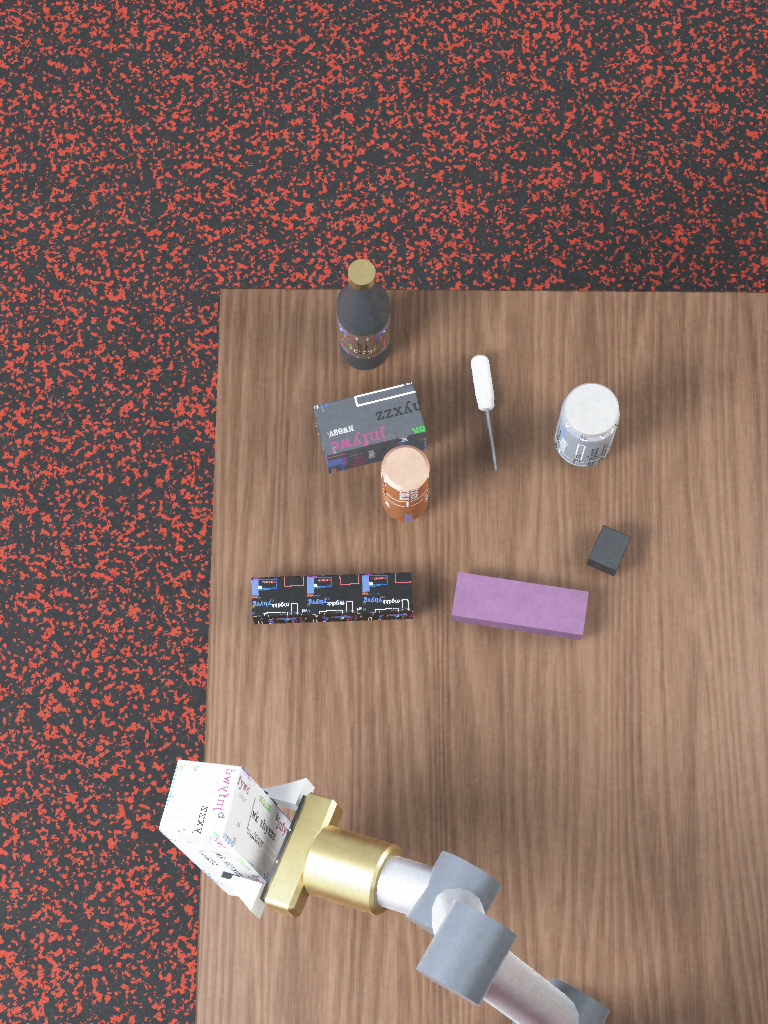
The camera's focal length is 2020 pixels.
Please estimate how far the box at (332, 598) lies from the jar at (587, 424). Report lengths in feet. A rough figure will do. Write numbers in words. One foot
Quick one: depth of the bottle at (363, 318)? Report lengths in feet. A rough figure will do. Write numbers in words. Seven feet
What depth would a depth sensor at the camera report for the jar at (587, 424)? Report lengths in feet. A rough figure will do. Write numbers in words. Seven feet
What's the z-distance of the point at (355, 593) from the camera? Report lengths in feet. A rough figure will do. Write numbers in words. Seven feet
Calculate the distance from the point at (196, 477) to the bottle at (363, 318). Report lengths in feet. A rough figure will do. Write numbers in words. Three feet
